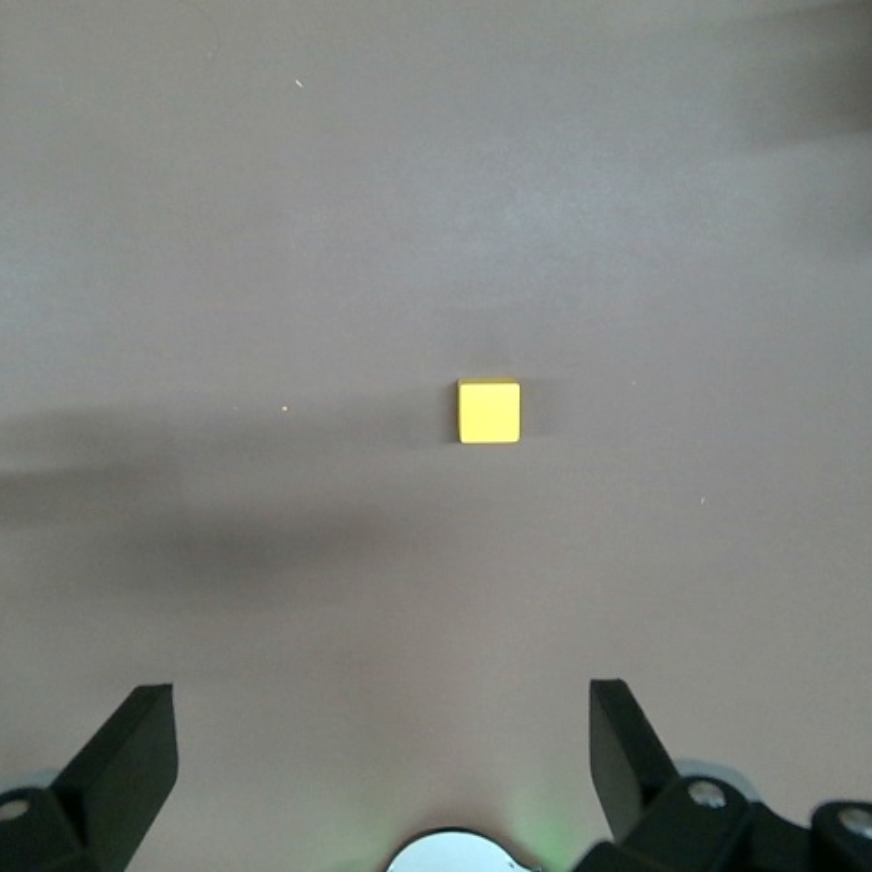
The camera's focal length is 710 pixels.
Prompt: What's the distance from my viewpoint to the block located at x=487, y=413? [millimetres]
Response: It's roughly 589 millimetres from the lens.

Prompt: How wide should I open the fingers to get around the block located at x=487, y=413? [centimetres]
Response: 5.3 centimetres or so.

